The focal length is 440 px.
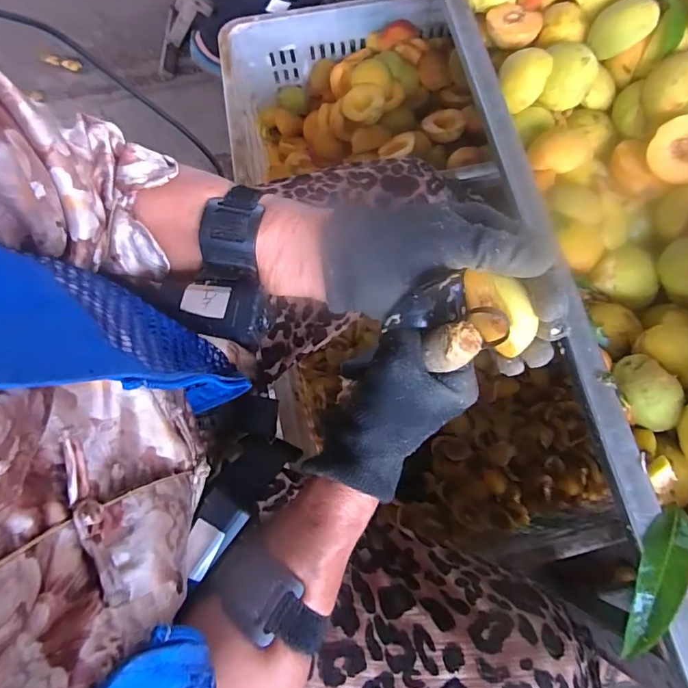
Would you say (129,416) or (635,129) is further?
(635,129)

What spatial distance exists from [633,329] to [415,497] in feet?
1.028

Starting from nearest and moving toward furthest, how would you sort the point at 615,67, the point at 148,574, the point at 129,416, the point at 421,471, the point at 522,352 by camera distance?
the point at 148,574, the point at 129,416, the point at 522,352, the point at 615,67, the point at 421,471

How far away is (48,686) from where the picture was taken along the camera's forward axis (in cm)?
15.5

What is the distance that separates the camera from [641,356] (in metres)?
0.310

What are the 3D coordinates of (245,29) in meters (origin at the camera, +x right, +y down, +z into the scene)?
(-0.154, -0.492, 0.666)

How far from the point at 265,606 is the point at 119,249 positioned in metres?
0.229

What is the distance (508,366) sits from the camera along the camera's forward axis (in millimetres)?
281

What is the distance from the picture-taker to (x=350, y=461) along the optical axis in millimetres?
270

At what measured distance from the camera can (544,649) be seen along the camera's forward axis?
281 millimetres

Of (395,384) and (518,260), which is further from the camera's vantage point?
(395,384)

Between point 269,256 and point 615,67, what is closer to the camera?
point 269,256

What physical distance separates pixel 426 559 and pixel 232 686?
145mm

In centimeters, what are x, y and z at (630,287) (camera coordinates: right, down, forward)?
(23.5, -4.6, 34.2)

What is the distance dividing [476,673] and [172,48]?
1229 millimetres

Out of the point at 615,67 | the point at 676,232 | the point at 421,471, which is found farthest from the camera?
the point at 421,471

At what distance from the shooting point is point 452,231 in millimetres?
245

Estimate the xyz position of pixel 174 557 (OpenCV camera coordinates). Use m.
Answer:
(-0.076, 0.096, 0.212)

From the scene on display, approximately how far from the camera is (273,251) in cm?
27.8

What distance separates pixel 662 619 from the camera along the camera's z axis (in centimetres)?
25.5

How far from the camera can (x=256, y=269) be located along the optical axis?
0.936 ft

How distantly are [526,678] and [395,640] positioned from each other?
3.12 inches
